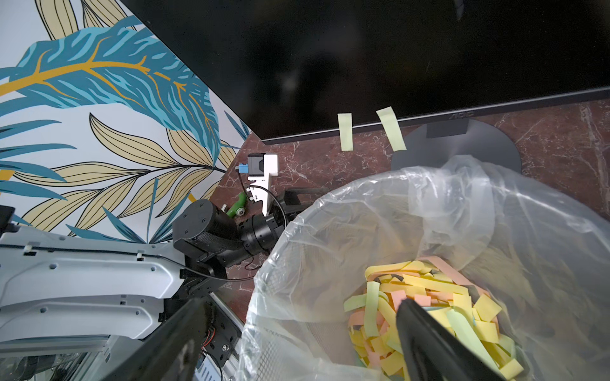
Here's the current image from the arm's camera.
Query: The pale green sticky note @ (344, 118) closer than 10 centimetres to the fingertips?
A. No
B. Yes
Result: A. No
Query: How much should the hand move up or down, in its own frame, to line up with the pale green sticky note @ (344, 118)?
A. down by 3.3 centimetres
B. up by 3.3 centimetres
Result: B. up by 3.3 centimetres
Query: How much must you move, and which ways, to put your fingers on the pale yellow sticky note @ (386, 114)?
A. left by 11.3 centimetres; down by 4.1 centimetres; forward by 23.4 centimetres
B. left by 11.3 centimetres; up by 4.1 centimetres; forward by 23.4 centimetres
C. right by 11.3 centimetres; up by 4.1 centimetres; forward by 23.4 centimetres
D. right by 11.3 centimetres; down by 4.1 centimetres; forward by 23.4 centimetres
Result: C. right by 11.3 centimetres; up by 4.1 centimetres; forward by 23.4 centimetres
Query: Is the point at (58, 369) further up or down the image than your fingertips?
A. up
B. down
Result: B. down
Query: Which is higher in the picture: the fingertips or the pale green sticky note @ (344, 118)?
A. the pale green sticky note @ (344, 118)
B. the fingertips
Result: A. the pale green sticky note @ (344, 118)
